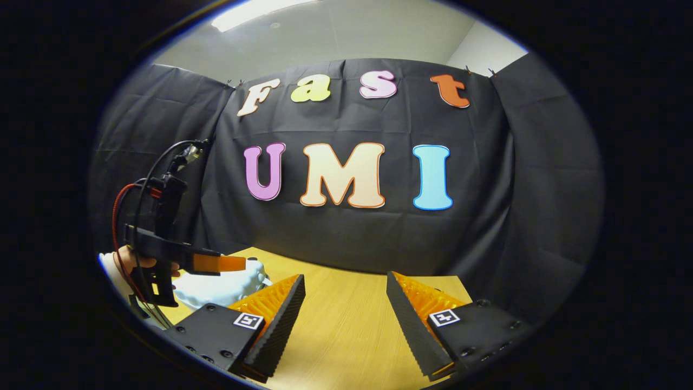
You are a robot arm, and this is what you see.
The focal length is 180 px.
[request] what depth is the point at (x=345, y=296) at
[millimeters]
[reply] 574 millimeters
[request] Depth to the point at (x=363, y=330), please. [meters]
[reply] 0.381 meters
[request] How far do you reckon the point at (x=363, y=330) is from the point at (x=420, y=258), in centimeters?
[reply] 44.0 centimeters
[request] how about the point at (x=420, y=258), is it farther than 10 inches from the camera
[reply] Yes
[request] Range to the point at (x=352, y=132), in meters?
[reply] 0.764 meters
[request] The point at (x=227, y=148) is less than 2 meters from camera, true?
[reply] Yes
